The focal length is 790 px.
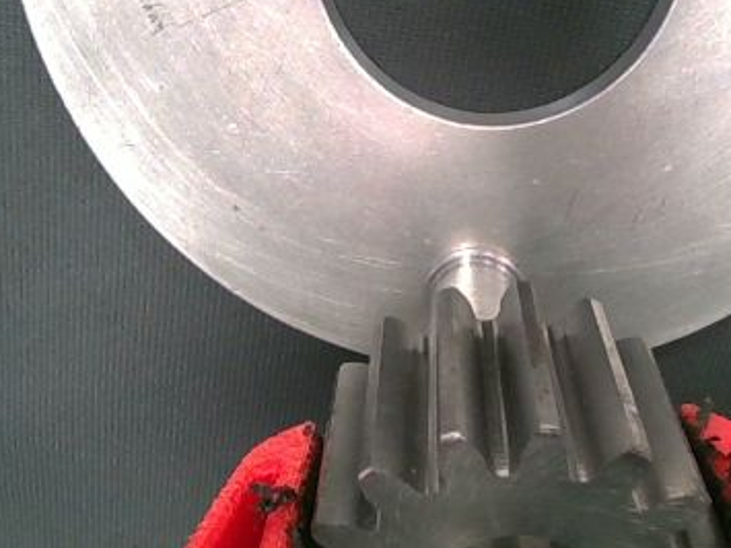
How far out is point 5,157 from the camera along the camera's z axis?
13.8cm

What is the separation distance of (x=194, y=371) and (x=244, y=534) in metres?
0.080

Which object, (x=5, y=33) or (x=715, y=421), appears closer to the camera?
(x=715, y=421)

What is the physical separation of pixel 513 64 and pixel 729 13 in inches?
1.25

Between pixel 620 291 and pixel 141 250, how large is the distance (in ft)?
0.272

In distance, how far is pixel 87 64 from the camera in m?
0.122

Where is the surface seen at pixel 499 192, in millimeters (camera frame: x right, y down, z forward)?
(21, -13, 122)

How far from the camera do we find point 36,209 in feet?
0.465

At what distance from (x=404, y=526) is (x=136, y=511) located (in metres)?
0.114

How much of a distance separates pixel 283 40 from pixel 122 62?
0.025 meters

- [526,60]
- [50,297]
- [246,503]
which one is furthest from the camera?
[50,297]

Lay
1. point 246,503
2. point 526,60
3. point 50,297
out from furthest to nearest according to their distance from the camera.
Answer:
point 50,297, point 526,60, point 246,503

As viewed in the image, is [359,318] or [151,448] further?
[151,448]

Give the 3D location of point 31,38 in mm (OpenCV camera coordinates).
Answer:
(-52, -37, 126)

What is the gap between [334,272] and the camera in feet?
0.435

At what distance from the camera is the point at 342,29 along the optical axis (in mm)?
117

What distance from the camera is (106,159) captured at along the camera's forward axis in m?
0.130

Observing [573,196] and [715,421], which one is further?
[573,196]

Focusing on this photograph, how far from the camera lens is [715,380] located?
0.460ft

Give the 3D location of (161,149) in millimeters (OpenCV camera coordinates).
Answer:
(-32, -20, 127)

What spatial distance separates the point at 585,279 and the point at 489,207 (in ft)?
0.066

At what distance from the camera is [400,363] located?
86 mm

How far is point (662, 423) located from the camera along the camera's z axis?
0.261ft
